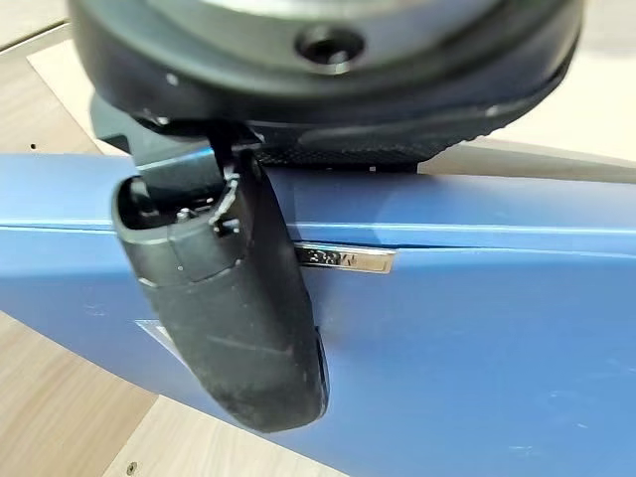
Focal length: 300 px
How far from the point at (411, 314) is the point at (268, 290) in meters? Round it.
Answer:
~0.05 m
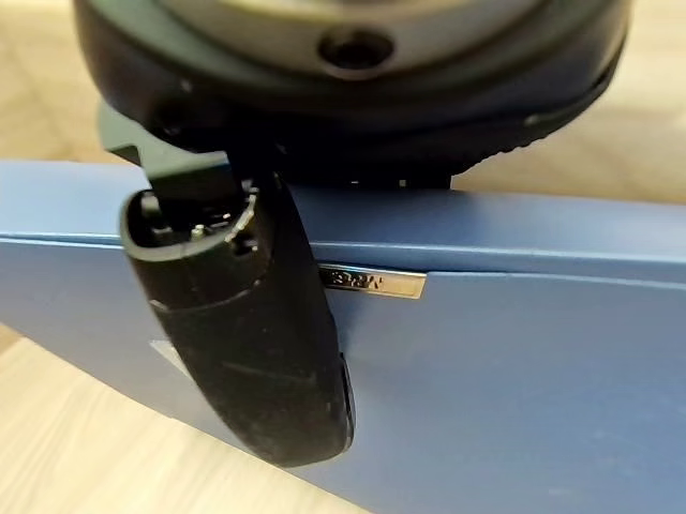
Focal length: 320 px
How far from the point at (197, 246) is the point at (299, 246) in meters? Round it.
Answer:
~0.02 m
